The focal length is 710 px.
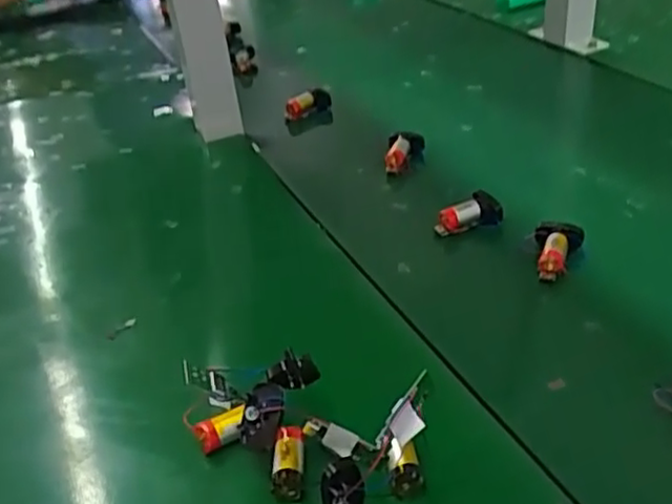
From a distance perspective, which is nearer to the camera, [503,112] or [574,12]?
[503,112]

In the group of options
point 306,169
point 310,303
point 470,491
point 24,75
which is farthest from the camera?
point 24,75

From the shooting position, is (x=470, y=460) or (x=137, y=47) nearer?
(x=470, y=460)

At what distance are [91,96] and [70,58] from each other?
0.613 ft

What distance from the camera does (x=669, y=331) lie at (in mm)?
439

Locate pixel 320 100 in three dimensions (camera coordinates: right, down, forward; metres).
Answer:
(-0.016, -0.158, 0.738)

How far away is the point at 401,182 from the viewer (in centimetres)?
67.3

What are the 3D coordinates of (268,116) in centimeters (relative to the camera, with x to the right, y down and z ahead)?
(-8.9, -17.9, 93.6)

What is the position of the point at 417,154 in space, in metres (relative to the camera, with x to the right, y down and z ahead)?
(0.075, -0.089, 0.650)

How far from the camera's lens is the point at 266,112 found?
931 mm

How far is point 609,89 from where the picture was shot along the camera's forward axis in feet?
2.50

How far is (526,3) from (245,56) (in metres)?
0.41

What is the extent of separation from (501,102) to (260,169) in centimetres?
28.0

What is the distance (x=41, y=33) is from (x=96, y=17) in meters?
0.09

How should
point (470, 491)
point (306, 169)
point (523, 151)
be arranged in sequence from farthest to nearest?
1. point (306, 169)
2. point (523, 151)
3. point (470, 491)

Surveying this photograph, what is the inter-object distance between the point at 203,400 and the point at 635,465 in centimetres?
22.9

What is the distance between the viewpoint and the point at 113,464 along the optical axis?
37.9cm

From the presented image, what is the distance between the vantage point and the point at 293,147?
0.77 m

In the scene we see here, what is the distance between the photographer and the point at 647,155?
61.2 centimetres

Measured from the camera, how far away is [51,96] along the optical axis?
844 millimetres

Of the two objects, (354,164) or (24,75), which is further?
(24,75)

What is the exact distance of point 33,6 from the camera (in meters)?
1.18

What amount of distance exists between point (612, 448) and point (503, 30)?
2.247ft
